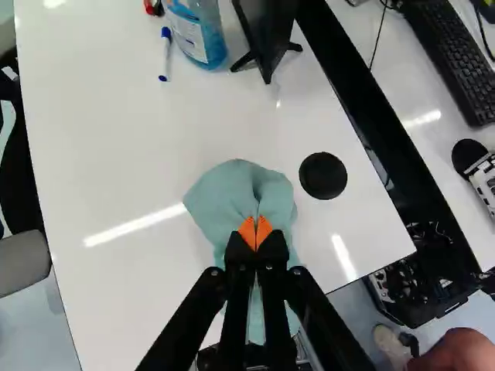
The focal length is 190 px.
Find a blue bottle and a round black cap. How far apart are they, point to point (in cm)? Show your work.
Blue bottle: at (197, 35), depth: about 29.9 cm
Round black cap: at (324, 175), depth: about 33.7 cm
Offset in the image plane: about 31.6 cm
Depth offset = 33.7 - 29.9 = 3.8 cm
Distance = sqrt(offset in the image plane^2 + depth offset^2) = sqrt(31.6^2 + 3.8^2) = 31.8 cm
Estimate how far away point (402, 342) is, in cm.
98.1
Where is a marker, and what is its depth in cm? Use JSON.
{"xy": [164, 54], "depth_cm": 36.4}
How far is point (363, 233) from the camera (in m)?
0.327
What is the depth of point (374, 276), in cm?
96.0
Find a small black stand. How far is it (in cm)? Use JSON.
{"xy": [267, 32], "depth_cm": 24.4}
